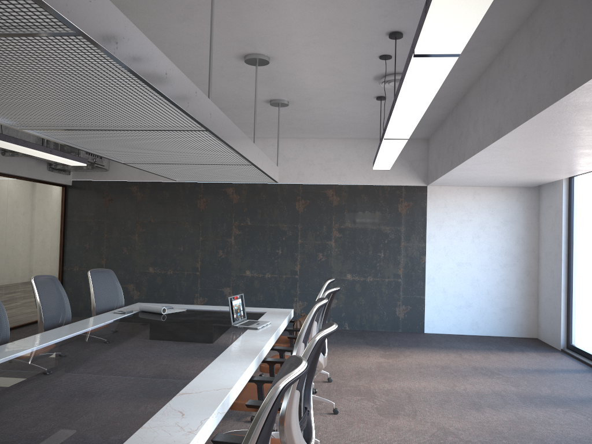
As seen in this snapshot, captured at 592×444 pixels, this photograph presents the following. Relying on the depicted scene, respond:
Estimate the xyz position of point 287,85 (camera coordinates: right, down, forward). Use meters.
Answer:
(-0.10, -1.58, 5.93)

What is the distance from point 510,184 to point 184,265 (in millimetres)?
5770

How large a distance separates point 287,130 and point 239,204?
167 centimetres

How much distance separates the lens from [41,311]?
472cm

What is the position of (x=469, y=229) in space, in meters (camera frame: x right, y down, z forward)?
(2.97, 0.13, 8.81)

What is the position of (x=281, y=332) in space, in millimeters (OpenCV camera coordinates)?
(-142, 1063, 4947)

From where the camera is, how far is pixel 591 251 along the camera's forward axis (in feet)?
22.9

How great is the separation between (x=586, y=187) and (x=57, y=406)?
714cm

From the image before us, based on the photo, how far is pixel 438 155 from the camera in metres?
7.85

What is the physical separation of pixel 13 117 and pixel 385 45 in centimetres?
308

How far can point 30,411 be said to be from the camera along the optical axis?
7.98 ft

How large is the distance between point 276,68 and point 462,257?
512 cm

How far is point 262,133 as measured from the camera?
8821 mm

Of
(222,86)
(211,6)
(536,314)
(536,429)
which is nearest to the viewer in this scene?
(211,6)

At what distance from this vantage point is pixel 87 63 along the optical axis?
84.6 inches

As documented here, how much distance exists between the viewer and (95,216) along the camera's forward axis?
9.50m

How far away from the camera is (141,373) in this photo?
3133 mm

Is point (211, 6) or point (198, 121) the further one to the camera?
point (211, 6)

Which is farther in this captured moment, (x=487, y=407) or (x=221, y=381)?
(x=487, y=407)

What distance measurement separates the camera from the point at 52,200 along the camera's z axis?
9.17m

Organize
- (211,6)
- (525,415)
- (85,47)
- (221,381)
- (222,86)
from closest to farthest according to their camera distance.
(85,47) → (221,381) → (211,6) → (525,415) → (222,86)

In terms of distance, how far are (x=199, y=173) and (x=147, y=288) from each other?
13.6 ft

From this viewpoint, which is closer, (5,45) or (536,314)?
(5,45)
